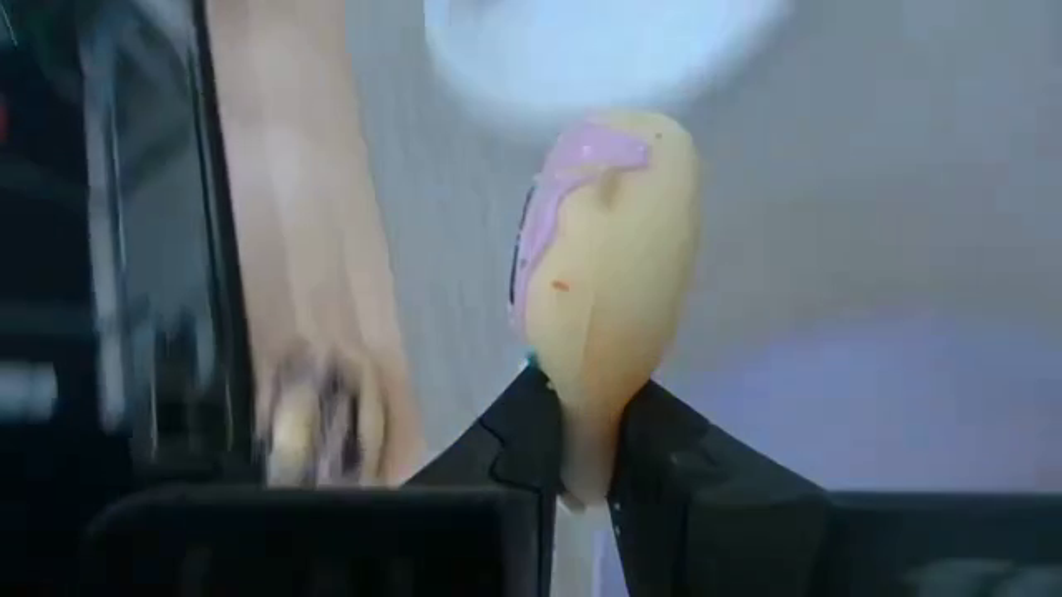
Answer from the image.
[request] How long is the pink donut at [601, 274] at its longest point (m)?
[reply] 0.055 m
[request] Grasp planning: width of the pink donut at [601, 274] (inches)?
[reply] 1.1 in
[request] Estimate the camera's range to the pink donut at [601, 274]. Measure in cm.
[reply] 8.2 cm
